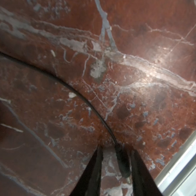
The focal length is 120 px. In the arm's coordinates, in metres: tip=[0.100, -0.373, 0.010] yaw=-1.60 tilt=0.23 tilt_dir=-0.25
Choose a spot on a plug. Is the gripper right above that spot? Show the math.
Plug: pixel (122, 164)
Spot straight below the gripper: (114, 156)
Gap right in the image ≈ 0.006 m
Gap up in the image ≈ -0.005 m
Image right, in the arm's axes = (cos(yaw), sin(yaw)) = (cos(-1.60), sin(-1.60)) = (-0.029, -1.000)
Image up, in the arm's axes = (-sin(yaw), cos(yaw)) = (1.000, -0.029)
Move = gap right × image right + gap up × image up = 0.006 × (-0.029, -1.000) + (-0.005) × (1.000, -0.029) = (-0.005, -0.006) m
Goal = tip + move = (0.100, -0.373) + (-0.005, -0.006) = (0.095, -0.379) m
Distance to move = √((-0.005)² + (-0.006)²) = 0.008 m
Lined up (within 0.02 m)? 0.008 < 0.02, so yes
